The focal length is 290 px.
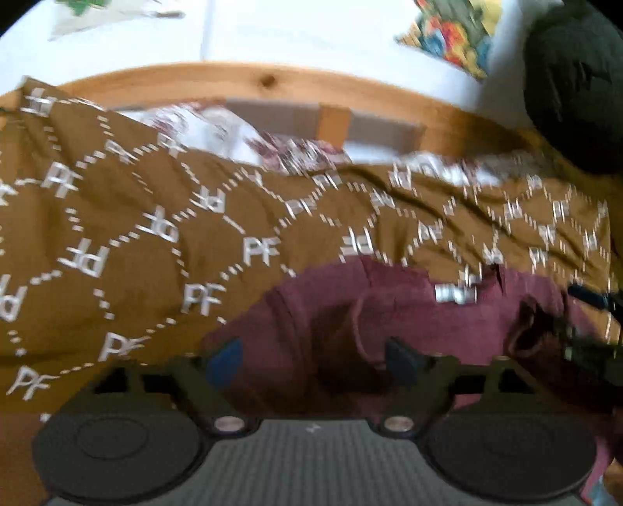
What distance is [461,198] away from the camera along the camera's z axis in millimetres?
335

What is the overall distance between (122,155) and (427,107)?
45.0 centimetres

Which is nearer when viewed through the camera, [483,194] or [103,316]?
[103,316]

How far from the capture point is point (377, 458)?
0.05 metres

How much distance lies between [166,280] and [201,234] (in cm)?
5.9

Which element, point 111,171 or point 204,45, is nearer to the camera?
point 111,171

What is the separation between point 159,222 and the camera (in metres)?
0.21

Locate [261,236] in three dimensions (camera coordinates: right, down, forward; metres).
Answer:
(-0.051, -0.031, 0.265)

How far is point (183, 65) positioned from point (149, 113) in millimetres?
86

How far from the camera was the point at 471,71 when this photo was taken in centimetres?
42.7

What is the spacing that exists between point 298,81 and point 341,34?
0.14 m

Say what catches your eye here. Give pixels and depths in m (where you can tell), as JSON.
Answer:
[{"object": "white wall", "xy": [292, 30], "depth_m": 0.336}, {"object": "maroon garment", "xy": [389, 311]}, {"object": "brown bedspread", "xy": [155, 233], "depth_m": 0.201}, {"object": "wooden bed rail", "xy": [253, 83], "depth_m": 0.331}]

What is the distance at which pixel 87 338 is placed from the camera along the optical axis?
0.14 meters

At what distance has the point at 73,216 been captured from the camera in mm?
158

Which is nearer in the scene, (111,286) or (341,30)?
(111,286)

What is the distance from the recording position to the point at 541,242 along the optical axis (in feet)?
1.04

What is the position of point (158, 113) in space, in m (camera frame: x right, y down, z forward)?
(-0.197, -0.195, 0.283)

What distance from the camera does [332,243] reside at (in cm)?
27.3
